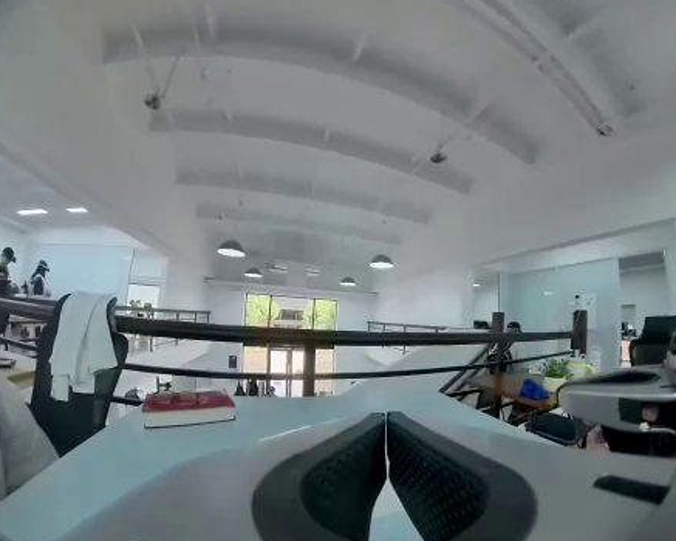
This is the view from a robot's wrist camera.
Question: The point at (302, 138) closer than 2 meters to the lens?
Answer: Nope.

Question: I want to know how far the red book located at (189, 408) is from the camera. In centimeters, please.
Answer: 59 centimeters.

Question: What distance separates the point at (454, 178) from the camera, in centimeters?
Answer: 411 centimeters.

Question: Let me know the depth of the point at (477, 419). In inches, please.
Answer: 24 inches.

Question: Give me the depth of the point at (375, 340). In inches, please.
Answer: 47 inches.

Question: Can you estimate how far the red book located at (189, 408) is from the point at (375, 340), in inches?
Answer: 35 inches.

